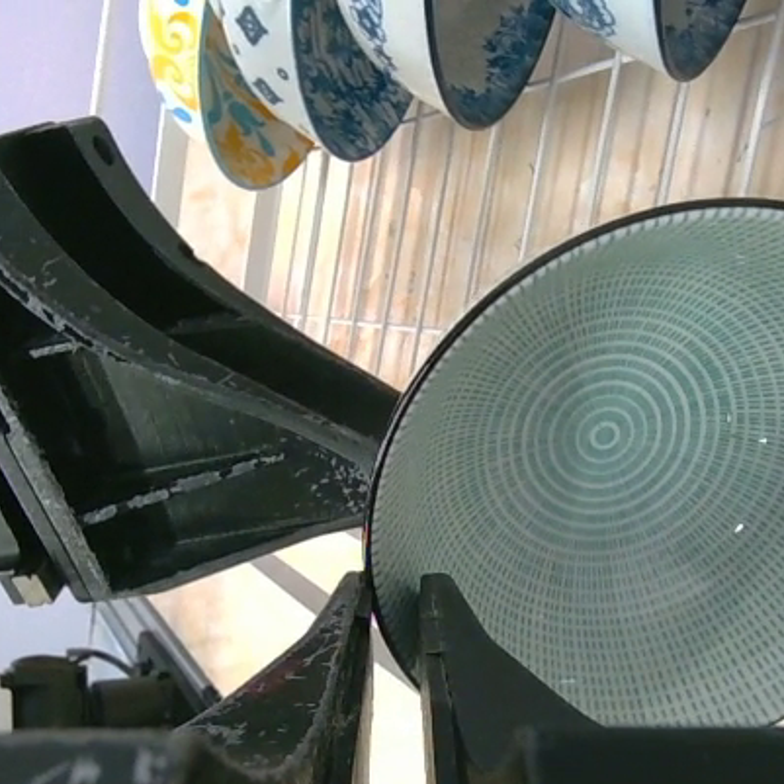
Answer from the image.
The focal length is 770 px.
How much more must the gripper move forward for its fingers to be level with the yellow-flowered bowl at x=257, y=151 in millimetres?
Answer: 268 millimetres
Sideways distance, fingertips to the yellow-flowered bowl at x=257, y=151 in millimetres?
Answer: 74 millimetres left
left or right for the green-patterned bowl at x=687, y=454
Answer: right
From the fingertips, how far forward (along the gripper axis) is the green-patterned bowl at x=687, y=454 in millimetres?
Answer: 35 millimetres
